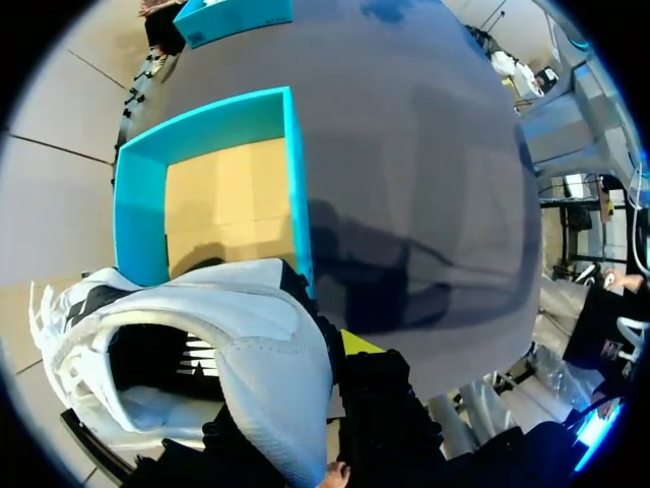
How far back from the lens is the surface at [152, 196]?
12.0 in
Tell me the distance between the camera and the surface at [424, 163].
13.9 in
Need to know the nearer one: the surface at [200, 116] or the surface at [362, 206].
the surface at [200, 116]
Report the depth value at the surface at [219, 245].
13.8 in
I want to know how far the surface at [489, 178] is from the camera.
14.0 in
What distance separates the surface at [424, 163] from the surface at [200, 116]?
15.1 in
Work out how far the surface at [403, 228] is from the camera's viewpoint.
14.1 in
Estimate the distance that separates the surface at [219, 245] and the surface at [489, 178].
22.6 in
